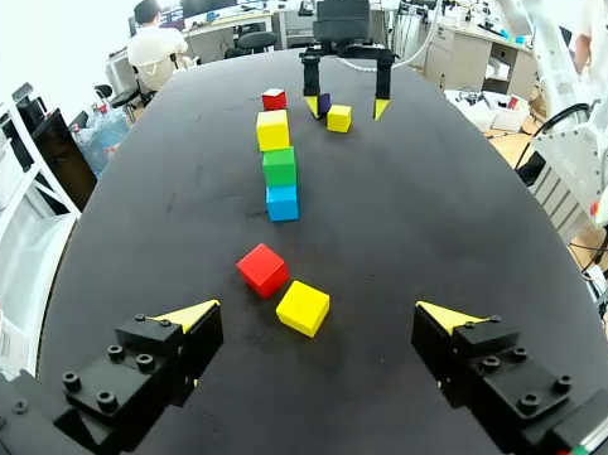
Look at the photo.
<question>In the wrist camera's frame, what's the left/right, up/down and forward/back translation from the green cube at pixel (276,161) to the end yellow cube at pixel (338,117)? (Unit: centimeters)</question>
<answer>7.2 to the right, 8.9 up, 12.1 forward</answer>
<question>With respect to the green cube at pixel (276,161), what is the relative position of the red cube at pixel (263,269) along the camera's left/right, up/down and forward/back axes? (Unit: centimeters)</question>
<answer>0.6 to the left, 9.6 down, 4.2 back</answer>
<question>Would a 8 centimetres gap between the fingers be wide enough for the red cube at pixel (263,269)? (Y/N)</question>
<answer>Y</answer>
